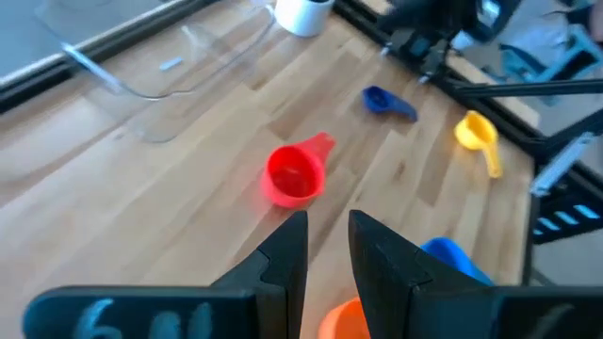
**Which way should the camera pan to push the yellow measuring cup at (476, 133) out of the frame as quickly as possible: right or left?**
Left.

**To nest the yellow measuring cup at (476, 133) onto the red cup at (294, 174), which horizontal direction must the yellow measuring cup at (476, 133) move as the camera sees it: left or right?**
Left.

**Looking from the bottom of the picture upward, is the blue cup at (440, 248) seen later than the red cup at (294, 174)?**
No.

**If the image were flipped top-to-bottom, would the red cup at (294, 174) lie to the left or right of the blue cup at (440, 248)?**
Left.

